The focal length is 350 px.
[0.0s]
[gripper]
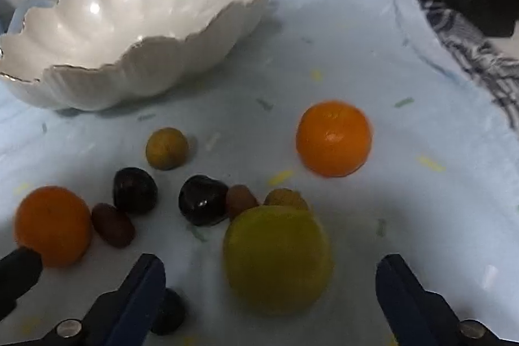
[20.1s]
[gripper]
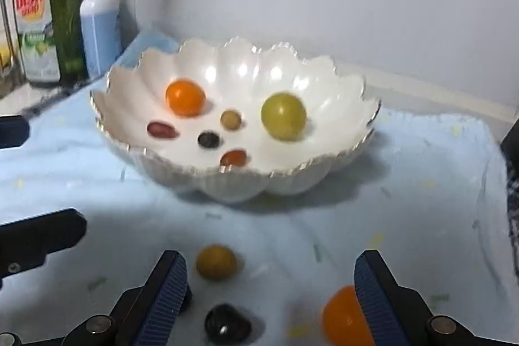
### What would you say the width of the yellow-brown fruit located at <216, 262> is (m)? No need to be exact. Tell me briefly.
My estimate is 0.03 m.

